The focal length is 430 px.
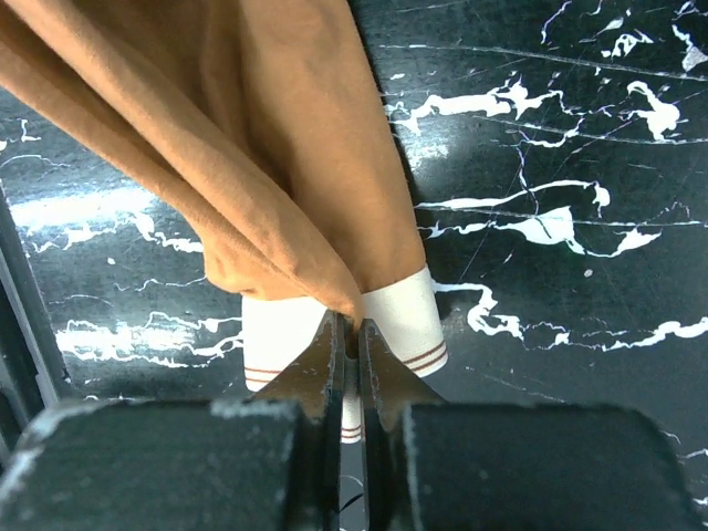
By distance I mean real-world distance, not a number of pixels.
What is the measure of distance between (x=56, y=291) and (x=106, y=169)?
78mm

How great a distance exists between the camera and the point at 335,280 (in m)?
0.13

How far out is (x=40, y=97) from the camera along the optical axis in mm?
122

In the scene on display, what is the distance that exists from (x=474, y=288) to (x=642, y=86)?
88 millimetres

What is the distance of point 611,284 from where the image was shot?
16.0 centimetres

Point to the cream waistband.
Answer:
[404, 321]

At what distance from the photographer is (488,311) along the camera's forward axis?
0.17 metres

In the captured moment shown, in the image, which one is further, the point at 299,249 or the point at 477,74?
the point at 477,74

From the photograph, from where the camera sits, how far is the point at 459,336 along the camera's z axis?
181mm

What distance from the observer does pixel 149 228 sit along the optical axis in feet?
0.66

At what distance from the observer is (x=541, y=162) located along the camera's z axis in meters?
0.15

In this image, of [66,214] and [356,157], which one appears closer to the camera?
[356,157]

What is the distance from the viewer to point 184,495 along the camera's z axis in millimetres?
30

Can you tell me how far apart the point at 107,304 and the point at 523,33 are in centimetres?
22.2

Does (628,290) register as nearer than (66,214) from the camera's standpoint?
Yes

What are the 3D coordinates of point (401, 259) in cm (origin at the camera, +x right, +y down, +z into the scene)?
(1.5, -0.4, 15.3)

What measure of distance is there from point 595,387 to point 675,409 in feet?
0.10

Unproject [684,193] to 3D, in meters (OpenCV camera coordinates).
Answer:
(0.111, -0.026, 0.145)
